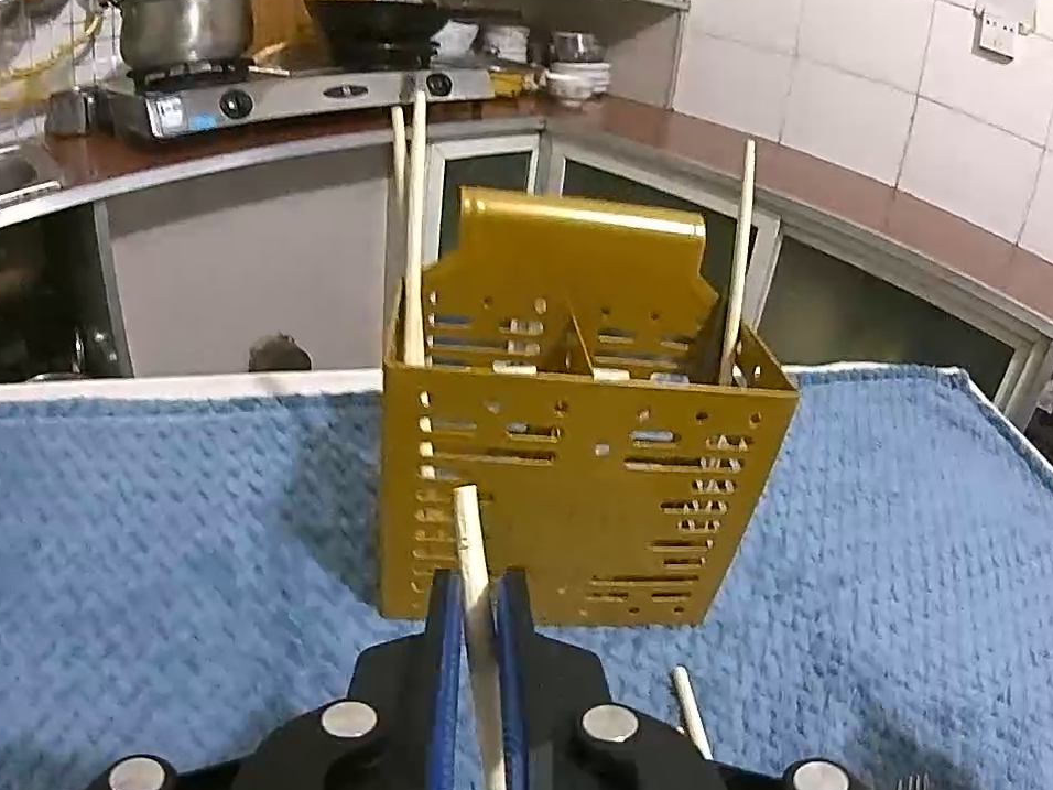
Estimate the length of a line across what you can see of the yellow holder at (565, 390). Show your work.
True size ≈ 18.4 cm
Opposite edges: (581, 624), (597, 201)
Apparent size = √((597 − 581)² + (624 − 201)²) = 423 px
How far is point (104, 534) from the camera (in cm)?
30.7
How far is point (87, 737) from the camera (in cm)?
21.8
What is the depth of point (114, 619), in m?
0.267
